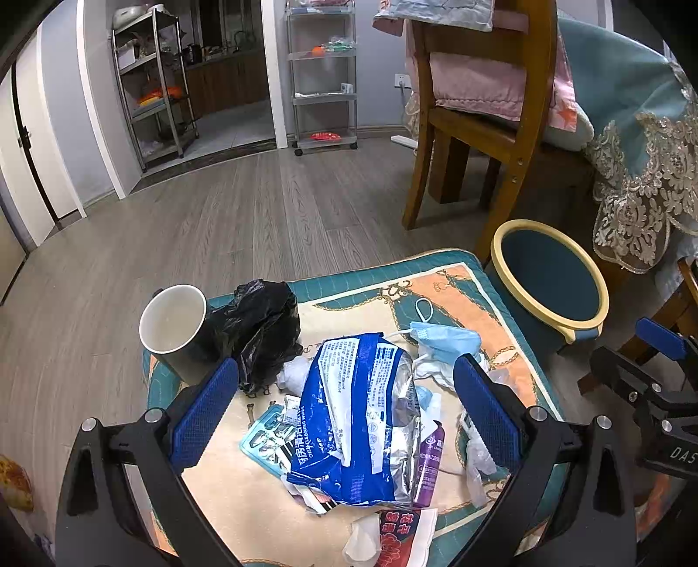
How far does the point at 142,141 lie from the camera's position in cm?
144.5

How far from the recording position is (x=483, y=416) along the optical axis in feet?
0.26

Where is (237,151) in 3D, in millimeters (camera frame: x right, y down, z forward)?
(-693, -853, 1467)

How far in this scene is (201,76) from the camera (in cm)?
207.9

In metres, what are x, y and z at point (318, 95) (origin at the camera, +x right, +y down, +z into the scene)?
(-0.138, -0.961, 1.107)

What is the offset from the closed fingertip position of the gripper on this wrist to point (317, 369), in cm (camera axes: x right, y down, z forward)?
(-2.4, 3.8, 9.3)

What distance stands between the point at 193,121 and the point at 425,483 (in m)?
2.72

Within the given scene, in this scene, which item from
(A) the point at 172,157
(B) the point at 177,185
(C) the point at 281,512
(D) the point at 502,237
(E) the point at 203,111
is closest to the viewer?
(C) the point at 281,512

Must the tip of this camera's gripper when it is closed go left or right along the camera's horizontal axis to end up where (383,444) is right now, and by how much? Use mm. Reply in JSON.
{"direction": "right", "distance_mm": 27}

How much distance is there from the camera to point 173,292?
0.24 metres

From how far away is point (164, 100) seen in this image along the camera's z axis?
3.985 feet

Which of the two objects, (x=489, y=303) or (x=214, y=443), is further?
(x=489, y=303)

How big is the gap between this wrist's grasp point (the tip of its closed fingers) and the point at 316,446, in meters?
0.10

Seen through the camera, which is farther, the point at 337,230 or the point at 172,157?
the point at 172,157

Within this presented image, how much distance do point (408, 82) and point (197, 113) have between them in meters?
2.61

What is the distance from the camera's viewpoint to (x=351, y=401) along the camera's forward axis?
0.20 metres

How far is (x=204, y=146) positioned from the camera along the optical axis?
167.7 centimetres

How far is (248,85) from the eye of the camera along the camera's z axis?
2.37 m

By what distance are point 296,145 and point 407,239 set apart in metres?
0.93

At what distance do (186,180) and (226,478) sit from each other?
1534mm

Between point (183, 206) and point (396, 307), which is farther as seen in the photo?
point (183, 206)

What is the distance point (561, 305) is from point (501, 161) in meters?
0.34

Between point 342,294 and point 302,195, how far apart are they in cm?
76.5

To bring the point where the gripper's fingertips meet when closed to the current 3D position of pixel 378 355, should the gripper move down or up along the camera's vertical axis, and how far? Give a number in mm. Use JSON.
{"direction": "down", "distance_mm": 25}

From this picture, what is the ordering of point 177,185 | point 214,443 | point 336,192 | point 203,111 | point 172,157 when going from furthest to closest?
point 203,111, point 172,157, point 177,185, point 336,192, point 214,443

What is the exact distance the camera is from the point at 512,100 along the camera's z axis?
330 millimetres

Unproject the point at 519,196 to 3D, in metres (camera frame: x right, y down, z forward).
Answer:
(0.340, -0.174, 0.426)
